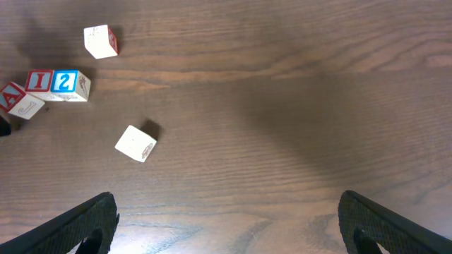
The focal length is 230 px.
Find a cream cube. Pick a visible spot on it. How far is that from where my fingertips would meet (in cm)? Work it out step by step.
Where the fingertips would meet: pixel (223, 210), depth ≈ 9.5 cm
Cream cube: pixel (71, 84), depth ≈ 27.5 cm
Ahead = object depth − fingertip depth = 27.5 − 9.5 = 18.0 cm
Right of the fingertips ≈ -18.4 cm
Down from the fingertips ≈ -8.5 cm
Total distance = √(ahead² + right² + down²) = √(18.0² + (-18.4)² + (-8.5)²) = 27.1 cm
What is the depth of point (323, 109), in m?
0.304
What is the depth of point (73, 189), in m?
0.272
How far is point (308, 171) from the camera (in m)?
0.283
